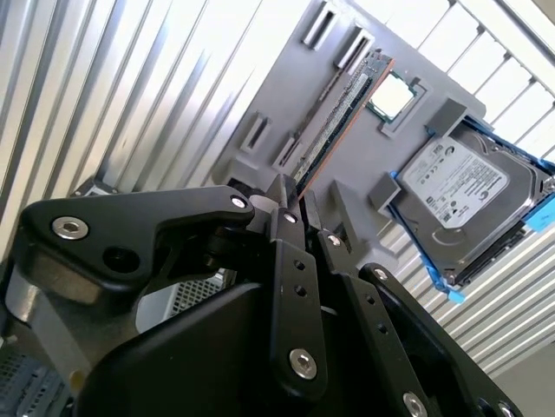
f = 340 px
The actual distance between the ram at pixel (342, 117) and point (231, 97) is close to 22.1 centimetres.
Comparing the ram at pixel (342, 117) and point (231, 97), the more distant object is point (231, 97).
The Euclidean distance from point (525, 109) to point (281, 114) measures 25.0 centimetres.
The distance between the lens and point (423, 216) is 30.7 centimetres.
